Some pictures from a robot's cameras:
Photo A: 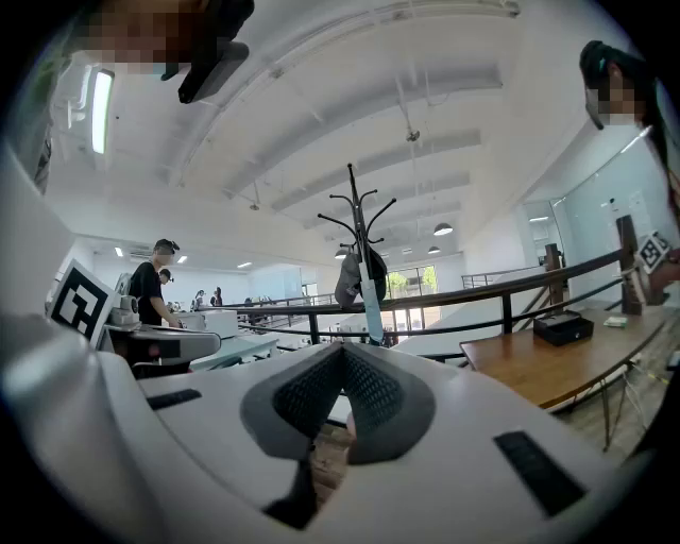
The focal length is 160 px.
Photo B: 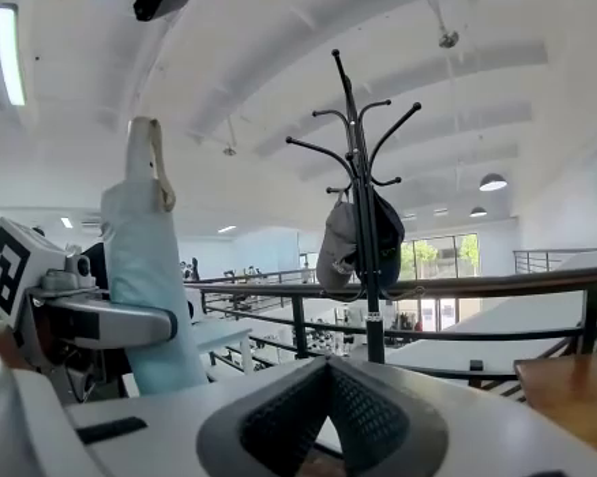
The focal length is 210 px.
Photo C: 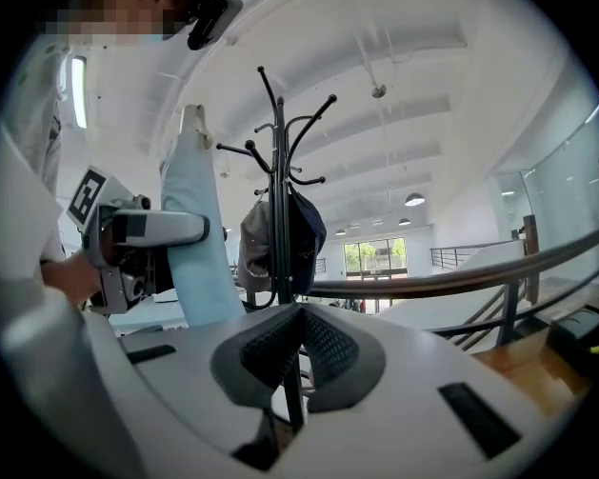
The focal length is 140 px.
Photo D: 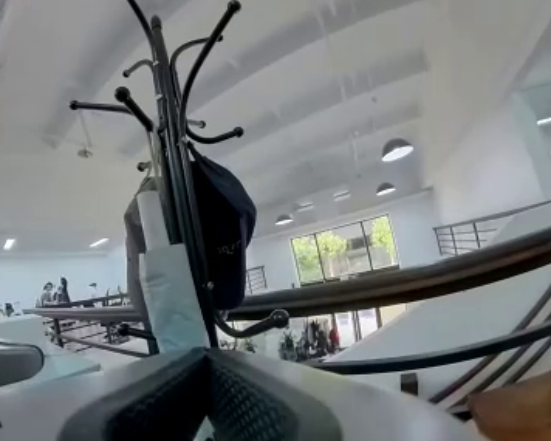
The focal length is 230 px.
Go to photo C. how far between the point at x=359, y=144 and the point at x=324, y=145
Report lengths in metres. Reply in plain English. The distance of the point at x=359, y=144 from the point at x=324, y=145 is about 0.91 m.
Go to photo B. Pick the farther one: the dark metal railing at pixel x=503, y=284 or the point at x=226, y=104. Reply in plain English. Seen from the camera, of the dark metal railing at pixel x=503, y=284 and the point at x=226, y=104 the further one is the point at x=226, y=104.
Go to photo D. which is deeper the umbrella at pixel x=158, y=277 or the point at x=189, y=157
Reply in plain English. Comparing the point at x=189, y=157 and the umbrella at pixel x=158, y=277, the more distant object is the point at x=189, y=157.
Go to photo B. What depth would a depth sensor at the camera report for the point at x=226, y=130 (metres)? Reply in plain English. The camera sees the point at x=226, y=130 at a depth of 3.72 m.
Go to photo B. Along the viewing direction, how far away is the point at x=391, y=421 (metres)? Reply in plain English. The camera sees the point at x=391, y=421 at a depth of 0.05 m.
